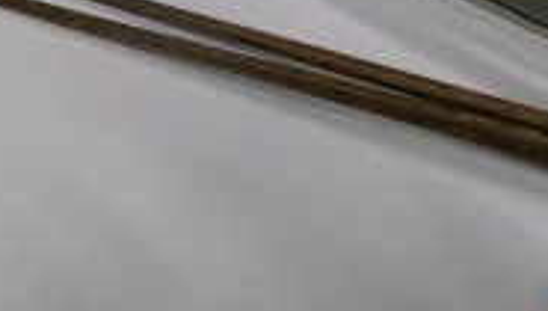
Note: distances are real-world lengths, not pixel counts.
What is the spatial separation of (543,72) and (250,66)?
0.279 feet

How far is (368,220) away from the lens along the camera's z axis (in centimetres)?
16.3

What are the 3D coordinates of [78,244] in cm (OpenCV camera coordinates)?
(-4.8, 2.2, 15.6)

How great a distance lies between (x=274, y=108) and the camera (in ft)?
0.603

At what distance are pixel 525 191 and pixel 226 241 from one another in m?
0.076

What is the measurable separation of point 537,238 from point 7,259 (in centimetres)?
12.7

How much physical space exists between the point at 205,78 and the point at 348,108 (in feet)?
0.139

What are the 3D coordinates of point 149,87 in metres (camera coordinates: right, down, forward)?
(-0.037, -0.020, 0.188)

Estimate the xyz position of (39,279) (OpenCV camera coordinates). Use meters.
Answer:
(-0.055, 0.029, 0.150)

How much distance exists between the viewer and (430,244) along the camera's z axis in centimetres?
15.9

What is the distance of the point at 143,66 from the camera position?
0.632 ft

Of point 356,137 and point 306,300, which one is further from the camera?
point 356,137

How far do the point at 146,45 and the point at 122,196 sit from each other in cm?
5.4

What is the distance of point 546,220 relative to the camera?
0.538ft

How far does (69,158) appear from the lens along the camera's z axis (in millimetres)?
171

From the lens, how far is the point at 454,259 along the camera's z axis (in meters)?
0.157

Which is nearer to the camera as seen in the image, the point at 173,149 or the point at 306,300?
the point at 306,300

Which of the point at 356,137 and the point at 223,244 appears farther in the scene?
the point at 356,137

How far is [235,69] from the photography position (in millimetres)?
190

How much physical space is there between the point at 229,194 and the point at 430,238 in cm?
5.0

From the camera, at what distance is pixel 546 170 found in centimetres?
17.3
